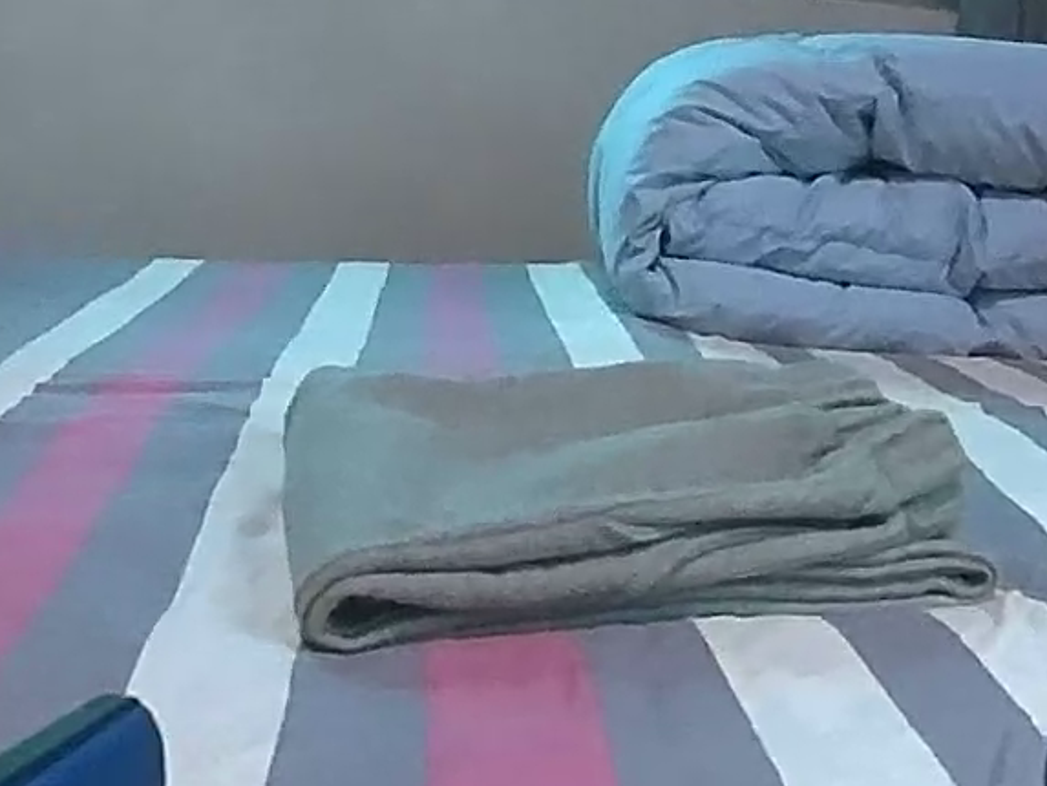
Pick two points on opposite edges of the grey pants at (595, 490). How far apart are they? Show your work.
True size ≈ 28.6 cm
Edge pixels: (283, 518), (965, 458)
Size in the image = sqrt((965 - 283)^2 + (518 - 458)^2) = 685 px
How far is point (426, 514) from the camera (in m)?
0.51
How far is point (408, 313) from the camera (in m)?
1.12
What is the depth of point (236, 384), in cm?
81.9
